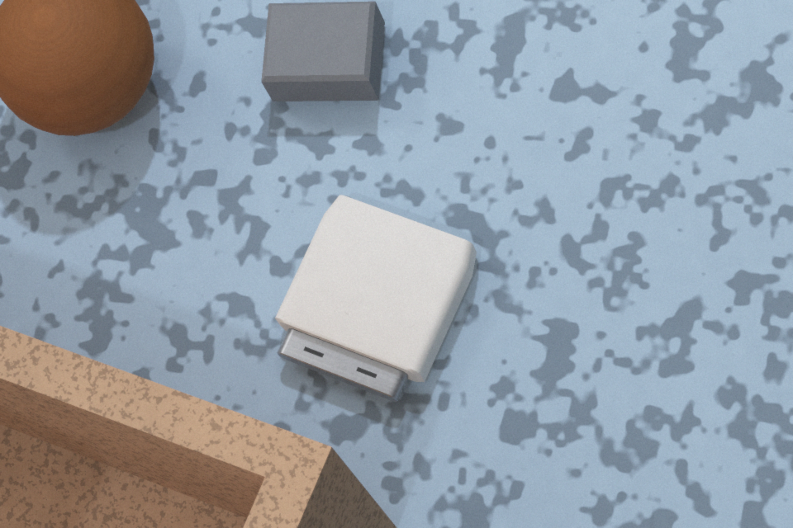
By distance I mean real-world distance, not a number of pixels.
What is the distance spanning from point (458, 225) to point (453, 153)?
20 mm

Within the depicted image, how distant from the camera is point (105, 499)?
1.954 ft

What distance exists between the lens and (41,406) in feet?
1.798

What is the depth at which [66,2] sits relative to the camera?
60.0 centimetres

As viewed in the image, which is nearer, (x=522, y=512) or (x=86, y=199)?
(x=522, y=512)

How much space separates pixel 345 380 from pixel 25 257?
96 millimetres

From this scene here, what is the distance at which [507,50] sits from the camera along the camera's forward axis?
0.619 metres

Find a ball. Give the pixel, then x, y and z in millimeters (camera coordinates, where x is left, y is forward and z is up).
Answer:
[73, 62], at (80, 598, 50)

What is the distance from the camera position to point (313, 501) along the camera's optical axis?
0.513 m

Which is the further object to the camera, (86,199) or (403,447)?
(86,199)

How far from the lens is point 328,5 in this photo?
0.616 meters

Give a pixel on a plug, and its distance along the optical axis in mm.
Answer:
(373,298), 592 mm

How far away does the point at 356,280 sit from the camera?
23.41 inches

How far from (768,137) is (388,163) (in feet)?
0.316

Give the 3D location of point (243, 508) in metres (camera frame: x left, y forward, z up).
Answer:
(0.037, 0.573, -0.058)

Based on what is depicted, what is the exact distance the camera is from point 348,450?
1.939 ft

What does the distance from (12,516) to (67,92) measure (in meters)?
0.106

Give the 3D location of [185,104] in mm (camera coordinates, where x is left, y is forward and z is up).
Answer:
(55, 632, 42)
